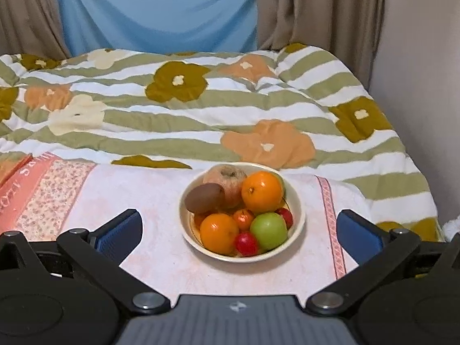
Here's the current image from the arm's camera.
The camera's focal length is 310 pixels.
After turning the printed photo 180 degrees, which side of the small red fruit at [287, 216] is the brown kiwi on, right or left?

right

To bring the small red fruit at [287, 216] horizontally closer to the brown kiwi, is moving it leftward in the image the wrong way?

no

